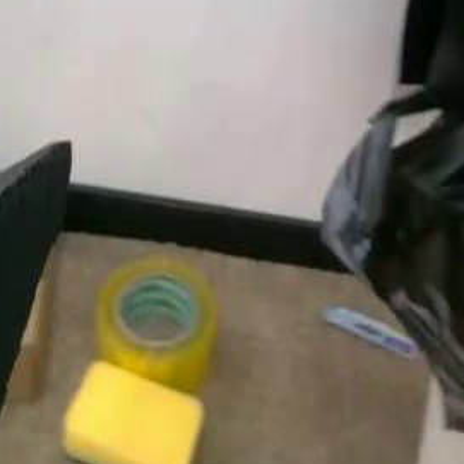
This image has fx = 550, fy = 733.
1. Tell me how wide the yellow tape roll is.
about 4.9 inches
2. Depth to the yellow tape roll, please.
about 23.8 inches
